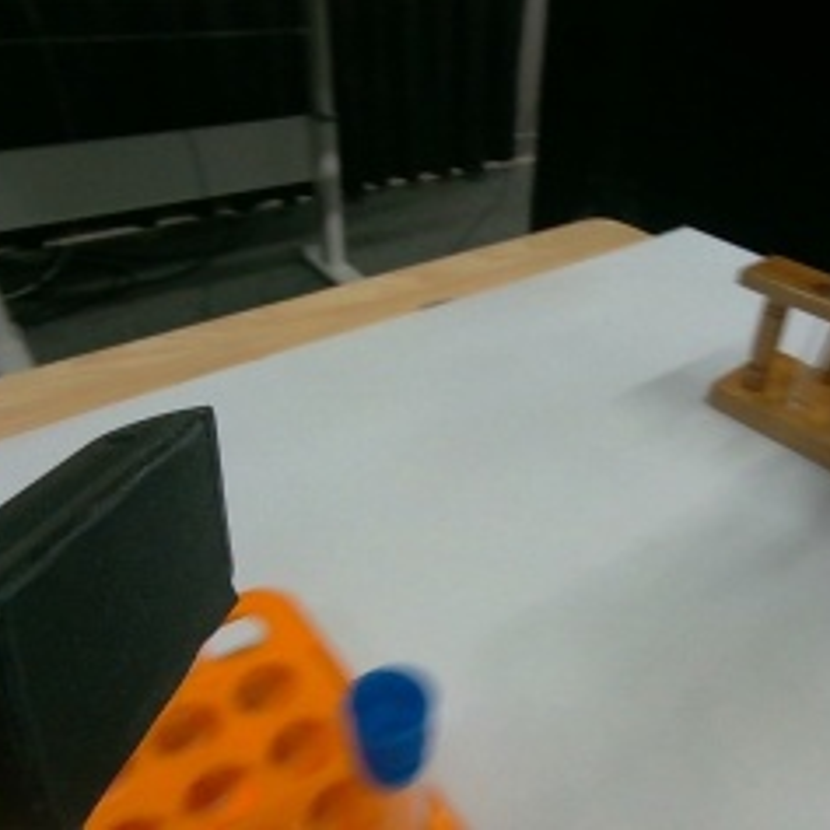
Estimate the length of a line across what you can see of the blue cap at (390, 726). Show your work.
Physical size ≈ 1.2 cm
Opposite edges: (355, 726), (425, 726)
Size in the image = 425 - 355 = 70 px
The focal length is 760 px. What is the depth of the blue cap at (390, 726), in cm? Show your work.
Distance = focal length · physical size / size in the image = 760 · 1.2 / 70 = 13.0 cm
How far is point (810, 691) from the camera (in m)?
0.285
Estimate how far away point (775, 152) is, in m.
1.149
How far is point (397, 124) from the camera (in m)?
2.349
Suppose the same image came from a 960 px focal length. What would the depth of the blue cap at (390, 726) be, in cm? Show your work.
Distance = focal length · physical size / size in the image = 960 · 1.2 / 70 = 16.5 cm
